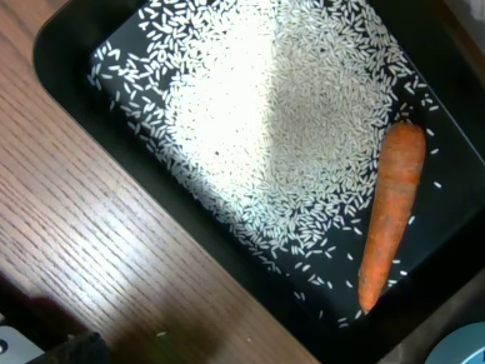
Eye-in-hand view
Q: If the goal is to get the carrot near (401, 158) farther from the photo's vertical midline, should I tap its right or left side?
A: left
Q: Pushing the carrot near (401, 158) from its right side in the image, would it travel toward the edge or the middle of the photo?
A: the middle
